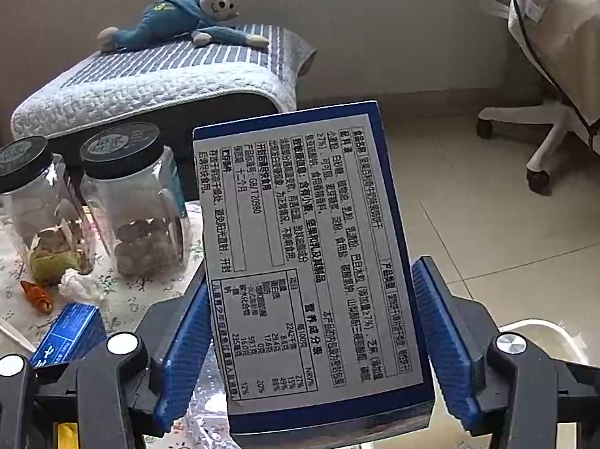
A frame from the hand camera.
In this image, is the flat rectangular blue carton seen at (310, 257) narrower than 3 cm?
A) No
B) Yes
A
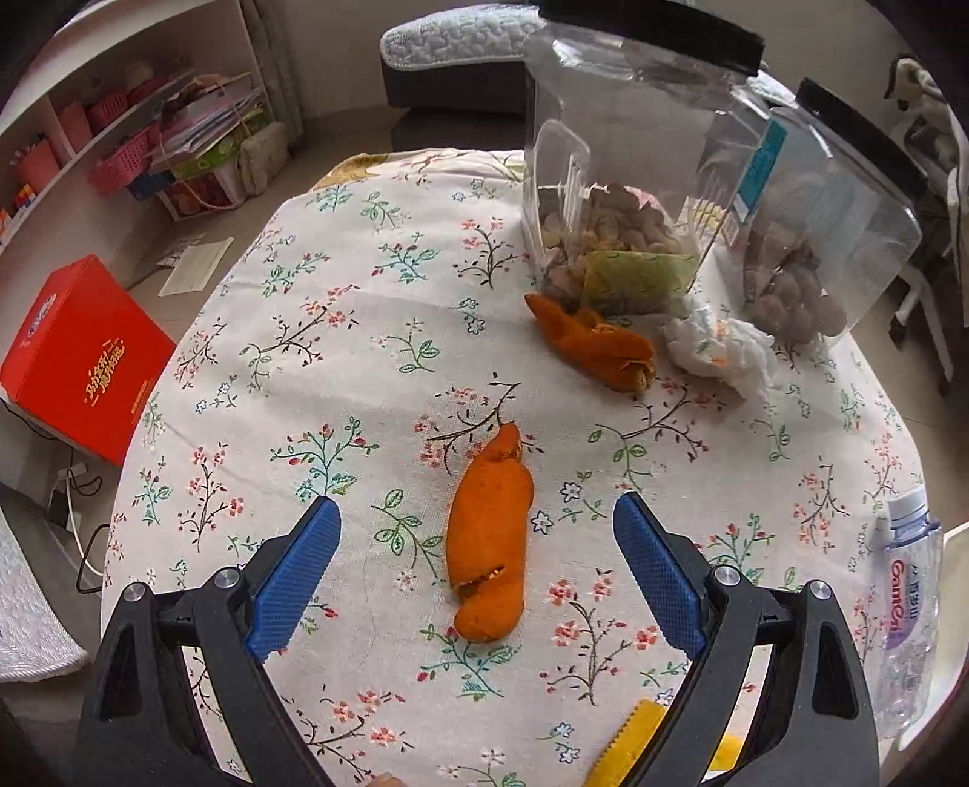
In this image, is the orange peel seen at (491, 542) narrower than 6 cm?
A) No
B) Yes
B
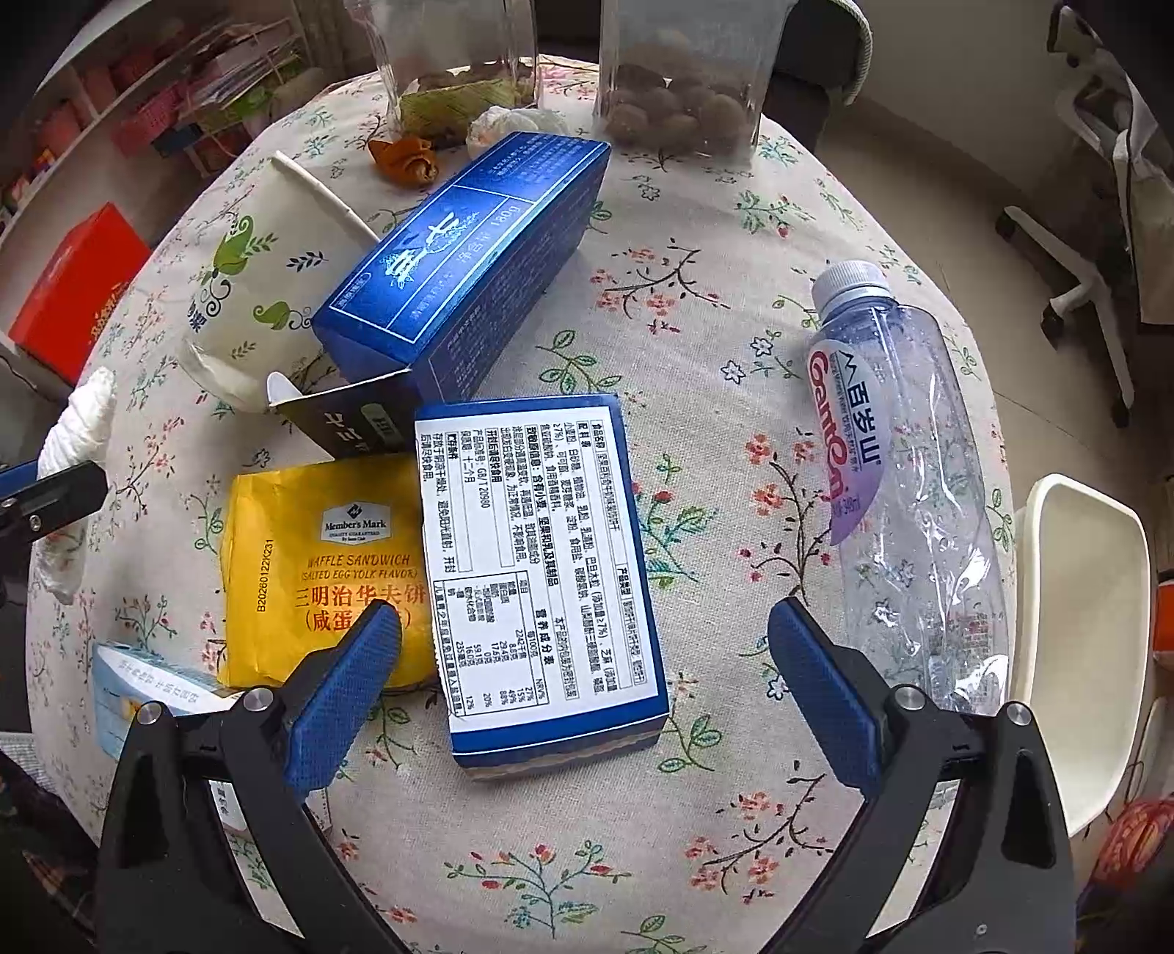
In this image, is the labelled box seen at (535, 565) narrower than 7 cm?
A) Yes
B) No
A
